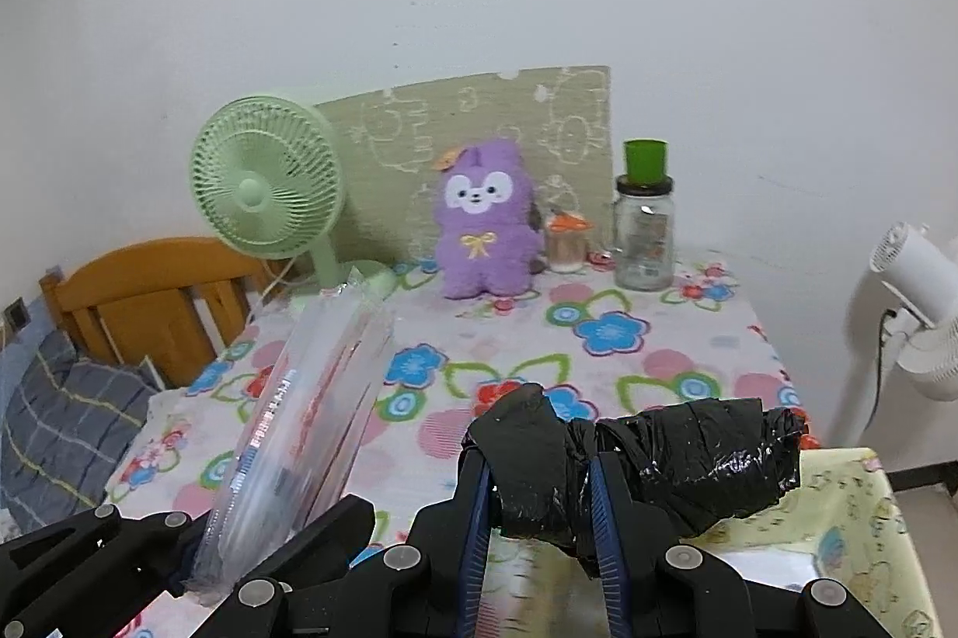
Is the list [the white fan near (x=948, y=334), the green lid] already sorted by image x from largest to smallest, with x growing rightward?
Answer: yes
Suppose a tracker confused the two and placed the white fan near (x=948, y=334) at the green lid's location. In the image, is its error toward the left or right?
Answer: left
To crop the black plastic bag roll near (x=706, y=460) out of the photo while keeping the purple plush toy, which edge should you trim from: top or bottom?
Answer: bottom
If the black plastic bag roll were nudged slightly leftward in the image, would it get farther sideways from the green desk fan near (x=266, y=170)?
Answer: no
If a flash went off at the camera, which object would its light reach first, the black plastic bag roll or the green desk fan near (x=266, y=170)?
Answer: the black plastic bag roll
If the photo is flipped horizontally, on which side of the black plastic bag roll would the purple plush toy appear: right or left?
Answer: right
